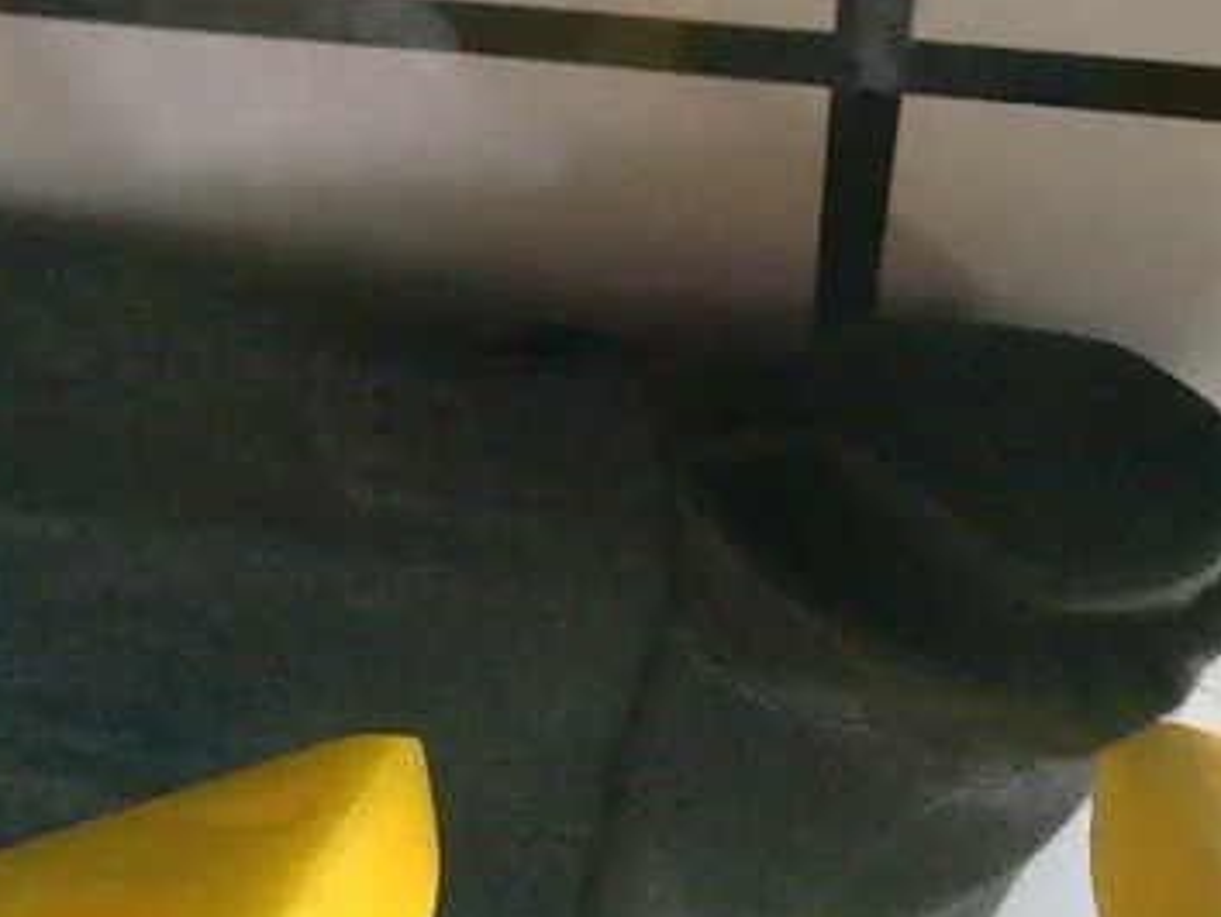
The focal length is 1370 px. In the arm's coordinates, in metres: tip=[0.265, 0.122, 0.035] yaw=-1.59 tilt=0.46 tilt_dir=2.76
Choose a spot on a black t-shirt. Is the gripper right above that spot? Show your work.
Black t-shirt: at (960, 546)
Spot straight below the gripper: (806, 479)
Error right in the image: about 0.011 m
Error up in the image: about 0.015 m (measured parallel to the ground, though from here the point appears below the landing spot)
Image right, in the arm's axes = (cos(yaw), sin(yaw)) = (cos(-1.59), sin(-1.59)) = (-0.019, -1.000)
Image up, in the arm's axes = (-sin(yaw), cos(yaw)) = (1.000, -0.019)
Move = error right * image right + error up * image up = 0.011 * (-0.019, -1.000) + 0.015 * (1.000, -0.019) = (0.015, -0.011) m
New position = tip + move = (0.265, 0.122) + (0.015, -0.011) = (0.280, 0.111) m
Distance to move = sqrt(0.015^2 + (-0.011)^2) = 0.019 m
Lined up (within 0.02 m)? 0.019 < 0.02, so yes
